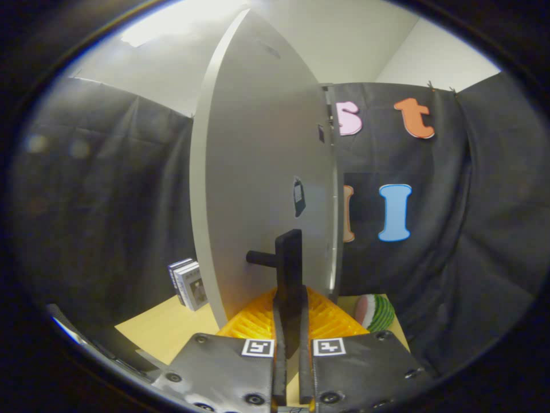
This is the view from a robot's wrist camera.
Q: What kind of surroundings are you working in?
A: It's an indoor space with black fabric hung around a light wooden surface.
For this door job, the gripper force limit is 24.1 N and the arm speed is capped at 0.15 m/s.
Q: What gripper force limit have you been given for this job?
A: 24.1 N
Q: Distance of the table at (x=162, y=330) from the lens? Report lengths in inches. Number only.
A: 20.5
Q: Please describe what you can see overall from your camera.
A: A tall grey door-like panel with a black handle stands in front of my gripper, whose dark jaws carry black-and-white square markers. Black curtains hang behind it, with colourful letter shapes including a blue one and an orange 't'. Some book-like objects stand to the left of the panel, and a round green, white and pink item is to the right.
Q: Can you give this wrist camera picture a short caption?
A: Gripper at a grey panel's black handle
